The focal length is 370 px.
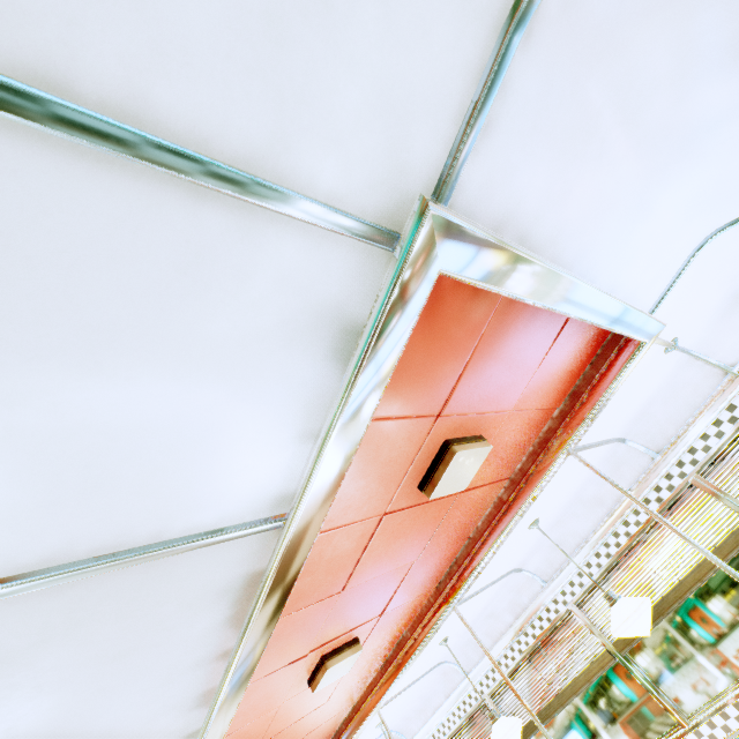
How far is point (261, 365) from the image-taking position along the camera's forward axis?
3.01ft

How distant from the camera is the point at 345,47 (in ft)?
2.16

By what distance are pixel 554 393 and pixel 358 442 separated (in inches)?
69.8

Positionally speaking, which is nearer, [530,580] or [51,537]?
[51,537]

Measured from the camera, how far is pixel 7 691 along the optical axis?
3.40 feet

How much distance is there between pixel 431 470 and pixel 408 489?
0.53 ft

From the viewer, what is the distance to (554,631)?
436 cm

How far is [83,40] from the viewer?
492 millimetres

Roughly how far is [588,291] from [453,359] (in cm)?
58

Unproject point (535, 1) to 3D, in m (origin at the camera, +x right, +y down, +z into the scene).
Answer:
(0.35, -0.77, 0.77)

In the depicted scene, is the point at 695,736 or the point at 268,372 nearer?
the point at 268,372

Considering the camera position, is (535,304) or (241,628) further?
(241,628)

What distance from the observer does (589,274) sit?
1582 millimetres

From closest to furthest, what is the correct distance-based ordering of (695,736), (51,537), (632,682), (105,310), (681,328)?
(105,310)
(51,537)
(681,328)
(695,736)
(632,682)

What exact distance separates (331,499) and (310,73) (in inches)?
44.4

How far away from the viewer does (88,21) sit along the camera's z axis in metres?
0.49

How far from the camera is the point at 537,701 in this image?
4543 millimetres

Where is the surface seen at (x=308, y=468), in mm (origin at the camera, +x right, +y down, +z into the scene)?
(-185, 301, 1127)

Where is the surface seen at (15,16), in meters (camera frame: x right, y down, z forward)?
(-0.43, -0.43, 0.45)

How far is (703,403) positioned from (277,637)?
400 centimetres

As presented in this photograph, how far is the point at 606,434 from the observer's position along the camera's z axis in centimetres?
334

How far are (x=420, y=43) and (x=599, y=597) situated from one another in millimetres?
5152

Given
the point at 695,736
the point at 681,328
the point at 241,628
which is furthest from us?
the point at 695,736
